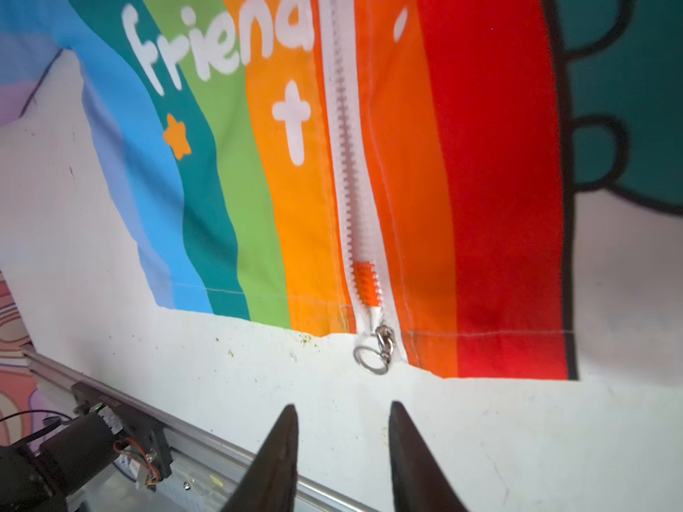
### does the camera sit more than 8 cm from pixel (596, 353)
Yes

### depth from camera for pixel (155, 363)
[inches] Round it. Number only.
11

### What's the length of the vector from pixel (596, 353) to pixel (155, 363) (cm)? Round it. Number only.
34

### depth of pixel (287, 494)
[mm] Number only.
78

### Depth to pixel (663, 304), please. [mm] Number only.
92

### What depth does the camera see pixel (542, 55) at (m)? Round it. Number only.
0.09

